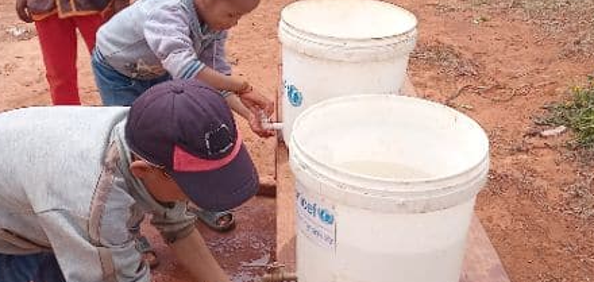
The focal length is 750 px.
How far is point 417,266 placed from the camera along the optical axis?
1636 mm

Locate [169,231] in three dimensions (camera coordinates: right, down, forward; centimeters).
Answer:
(-34, 24, 200)

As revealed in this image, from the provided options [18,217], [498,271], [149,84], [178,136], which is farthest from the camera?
[149,84]

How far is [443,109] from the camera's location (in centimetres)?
186

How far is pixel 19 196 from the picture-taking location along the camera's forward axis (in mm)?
1678

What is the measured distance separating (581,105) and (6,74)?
355 centimetres

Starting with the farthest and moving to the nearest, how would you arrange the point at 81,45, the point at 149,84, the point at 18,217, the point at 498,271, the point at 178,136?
the point at 81,45
the point at 149,84
the point at 498,271
the point at 18,217
the point at 178,136

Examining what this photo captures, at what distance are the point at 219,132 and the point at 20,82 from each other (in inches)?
145

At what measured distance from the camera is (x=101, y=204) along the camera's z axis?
1523mm

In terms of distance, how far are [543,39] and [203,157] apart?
4.34m

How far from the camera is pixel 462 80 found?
482 cm

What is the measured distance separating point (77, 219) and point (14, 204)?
0.26m

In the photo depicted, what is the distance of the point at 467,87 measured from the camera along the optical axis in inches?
186

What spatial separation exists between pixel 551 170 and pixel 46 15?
2562 mm

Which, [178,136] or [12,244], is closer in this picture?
[178,136]

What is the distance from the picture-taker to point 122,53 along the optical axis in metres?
2.74

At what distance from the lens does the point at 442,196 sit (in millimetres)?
1539

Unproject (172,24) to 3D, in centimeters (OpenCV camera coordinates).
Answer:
(-42, -39, 248)

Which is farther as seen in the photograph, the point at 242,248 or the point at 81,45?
the point at 81,45

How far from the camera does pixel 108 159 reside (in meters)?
1.56

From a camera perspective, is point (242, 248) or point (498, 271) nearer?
point (498, 271)

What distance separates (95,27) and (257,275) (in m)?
1.41

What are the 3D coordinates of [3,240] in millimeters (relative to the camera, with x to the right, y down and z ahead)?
(-734, 250, 1826)
